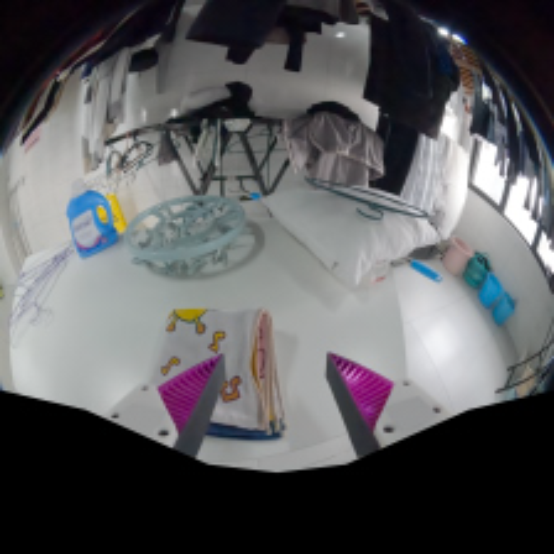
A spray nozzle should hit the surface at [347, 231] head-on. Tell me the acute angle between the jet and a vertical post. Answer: approximately 34 deg
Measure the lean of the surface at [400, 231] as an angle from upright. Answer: approximately 44 deg
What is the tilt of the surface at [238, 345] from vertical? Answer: approximately 65 deg
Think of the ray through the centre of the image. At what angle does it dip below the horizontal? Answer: approximately 41 deg
